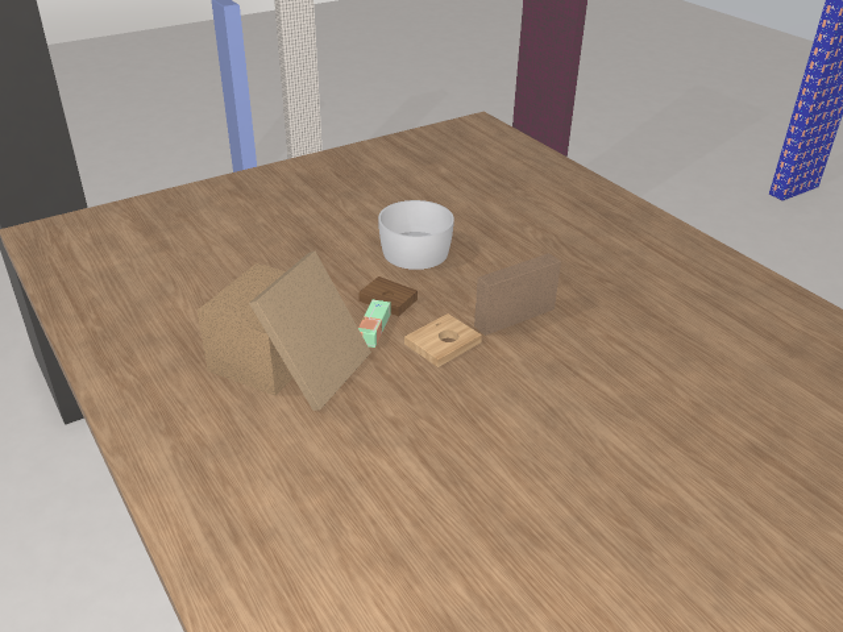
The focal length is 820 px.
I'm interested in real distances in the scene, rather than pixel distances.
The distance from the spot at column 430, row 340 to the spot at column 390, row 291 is 129 millimeters.
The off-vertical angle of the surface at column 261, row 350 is 0 deg.
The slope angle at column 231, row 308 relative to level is 0 deg.
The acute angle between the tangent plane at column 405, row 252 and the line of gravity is 7 deg.
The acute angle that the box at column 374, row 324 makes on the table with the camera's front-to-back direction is 13 deg.
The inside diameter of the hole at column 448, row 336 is 29 millimeters.
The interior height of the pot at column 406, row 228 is 56 millimeters.
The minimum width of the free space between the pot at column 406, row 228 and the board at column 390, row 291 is 59 millimeters.
